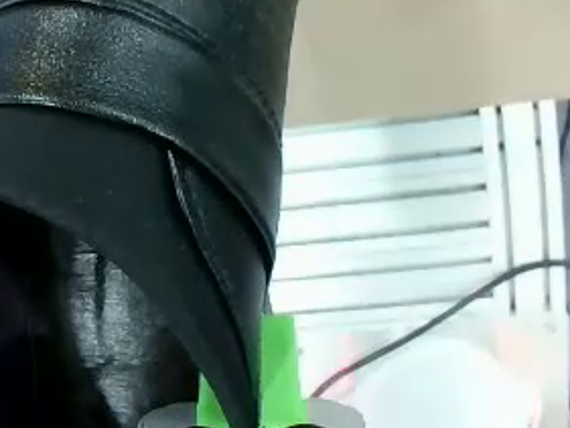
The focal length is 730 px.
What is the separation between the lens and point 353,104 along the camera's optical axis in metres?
0.428

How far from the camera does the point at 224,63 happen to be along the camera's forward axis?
0.136 m

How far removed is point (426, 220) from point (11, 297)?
451 millimetres

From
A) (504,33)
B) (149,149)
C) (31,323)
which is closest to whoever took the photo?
(149,149)

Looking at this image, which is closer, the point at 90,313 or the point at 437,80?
the point at 90,313

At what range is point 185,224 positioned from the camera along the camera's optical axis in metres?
0.119

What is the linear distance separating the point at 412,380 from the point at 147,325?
0.470 m

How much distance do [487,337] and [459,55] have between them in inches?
10.42

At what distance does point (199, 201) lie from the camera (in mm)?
124

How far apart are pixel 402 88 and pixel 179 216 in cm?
32.3

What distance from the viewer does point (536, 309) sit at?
570mm

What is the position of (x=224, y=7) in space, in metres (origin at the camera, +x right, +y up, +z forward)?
(-0.012, 0.040, 0.139)

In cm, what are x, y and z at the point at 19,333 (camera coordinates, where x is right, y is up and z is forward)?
(-5.8, -2.7, 15.3)

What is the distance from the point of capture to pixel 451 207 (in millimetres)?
560

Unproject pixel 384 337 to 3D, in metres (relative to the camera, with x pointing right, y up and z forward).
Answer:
(0.081, -0.101, 0.595)

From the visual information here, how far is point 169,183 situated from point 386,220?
466 millimetres

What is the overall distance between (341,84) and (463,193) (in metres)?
0.167

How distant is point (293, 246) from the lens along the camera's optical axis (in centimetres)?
59.1

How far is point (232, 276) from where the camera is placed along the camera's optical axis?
0.125m

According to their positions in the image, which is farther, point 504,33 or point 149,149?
point 504,33

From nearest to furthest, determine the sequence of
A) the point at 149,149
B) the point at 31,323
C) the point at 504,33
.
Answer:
the point at 149,149, the point at 31,323, the point at 504,33

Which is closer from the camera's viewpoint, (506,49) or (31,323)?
(31,323)

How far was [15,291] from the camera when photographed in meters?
0.152
